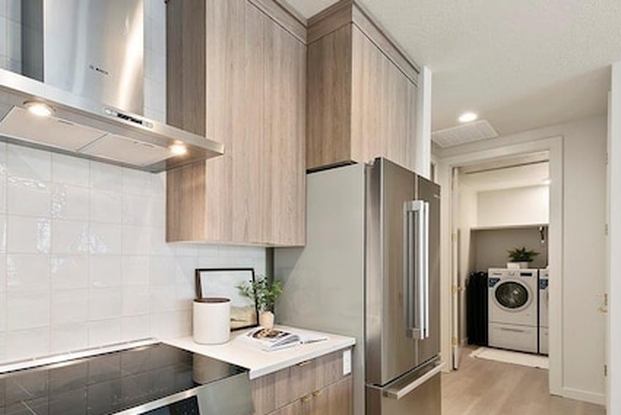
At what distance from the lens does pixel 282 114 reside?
6.82 feet

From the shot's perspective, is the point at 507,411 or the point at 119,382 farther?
the point at 507,411

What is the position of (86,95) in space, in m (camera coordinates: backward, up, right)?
(-1.28, 0.39, -0.78)

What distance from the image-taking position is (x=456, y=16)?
7.67 ft

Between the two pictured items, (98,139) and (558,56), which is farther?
(558,56)

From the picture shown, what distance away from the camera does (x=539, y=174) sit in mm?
5817

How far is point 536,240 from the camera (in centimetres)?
661

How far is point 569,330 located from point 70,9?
4585 mm

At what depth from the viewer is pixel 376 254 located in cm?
192

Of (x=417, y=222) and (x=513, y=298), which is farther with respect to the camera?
(x=513, y=298)

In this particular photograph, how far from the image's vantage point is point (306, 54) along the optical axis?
90.6 inches

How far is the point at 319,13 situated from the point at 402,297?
160 centimetres

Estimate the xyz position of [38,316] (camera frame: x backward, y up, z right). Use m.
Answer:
(-1.30, -0.41, -1.04)

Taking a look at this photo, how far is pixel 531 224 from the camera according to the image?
624 centimetres

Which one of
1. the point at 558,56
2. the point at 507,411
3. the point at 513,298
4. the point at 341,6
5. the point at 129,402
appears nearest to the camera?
the point at 129,402

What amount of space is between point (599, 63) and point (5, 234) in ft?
11.9

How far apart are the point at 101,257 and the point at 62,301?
0.23m

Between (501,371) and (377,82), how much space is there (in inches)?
153

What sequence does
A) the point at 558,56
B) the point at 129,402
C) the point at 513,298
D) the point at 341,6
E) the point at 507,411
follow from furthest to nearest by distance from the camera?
1. the point at 513,298
2. the point at 507,411
3. the point at 558,56
4. the point at 341,6
5. the point at 129,402

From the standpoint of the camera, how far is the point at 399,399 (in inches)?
78.2

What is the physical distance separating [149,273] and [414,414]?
161cm

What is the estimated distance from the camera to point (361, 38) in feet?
7.28

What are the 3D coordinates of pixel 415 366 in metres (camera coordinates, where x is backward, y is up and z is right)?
(-2.15, -0.88, 0.56)
